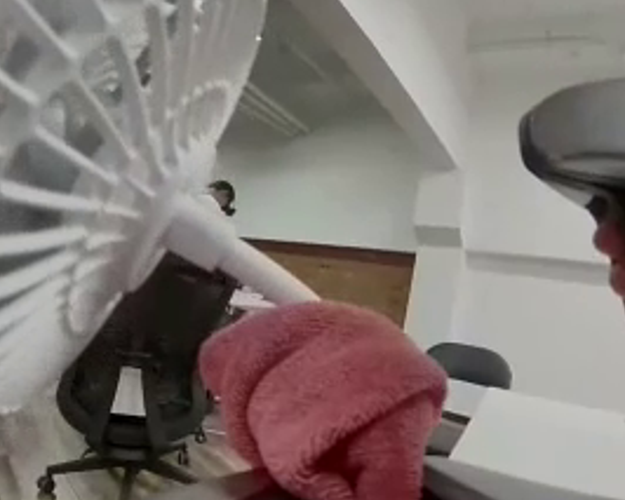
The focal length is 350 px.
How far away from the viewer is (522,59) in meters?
2.443

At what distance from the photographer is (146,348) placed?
99.1cm

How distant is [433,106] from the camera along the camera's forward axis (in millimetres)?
2155

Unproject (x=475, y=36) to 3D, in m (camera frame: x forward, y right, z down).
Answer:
(2.516, 1.295, -1.807)

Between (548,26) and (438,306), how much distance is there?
2.410m

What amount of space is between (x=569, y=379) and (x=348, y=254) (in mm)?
2244

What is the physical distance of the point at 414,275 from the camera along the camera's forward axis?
9.321ft

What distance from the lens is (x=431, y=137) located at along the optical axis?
7.518 ft

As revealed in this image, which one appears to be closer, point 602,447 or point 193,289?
point 602,447

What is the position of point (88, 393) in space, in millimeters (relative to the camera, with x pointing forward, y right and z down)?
(946, -693, 420)

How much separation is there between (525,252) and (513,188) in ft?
1.725

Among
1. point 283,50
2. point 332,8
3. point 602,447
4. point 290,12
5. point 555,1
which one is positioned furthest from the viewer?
point 283,50

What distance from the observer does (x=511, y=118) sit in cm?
261.7

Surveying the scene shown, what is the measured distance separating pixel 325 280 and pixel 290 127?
1801 millimetres

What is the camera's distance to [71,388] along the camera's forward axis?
93.4 centimetres

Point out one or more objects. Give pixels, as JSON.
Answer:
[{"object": "cloth", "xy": [337, 468]}]

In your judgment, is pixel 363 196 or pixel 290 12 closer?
pixel 290 12

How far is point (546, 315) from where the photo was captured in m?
2.295
